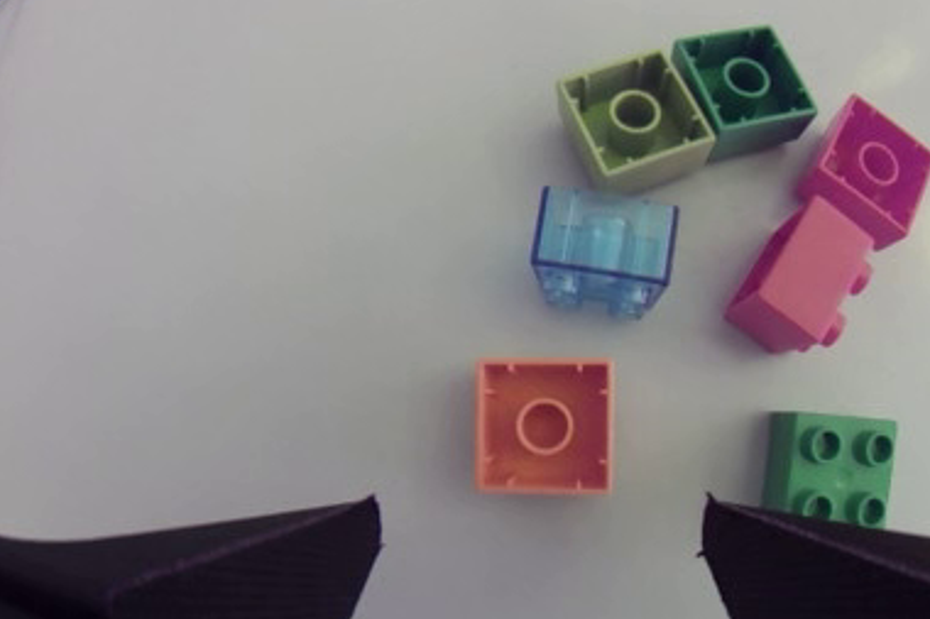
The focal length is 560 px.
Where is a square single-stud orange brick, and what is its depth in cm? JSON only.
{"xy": [544, 429], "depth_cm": 13.0}
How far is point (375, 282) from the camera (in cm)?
15.6
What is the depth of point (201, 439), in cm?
15.8
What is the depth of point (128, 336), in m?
0.163
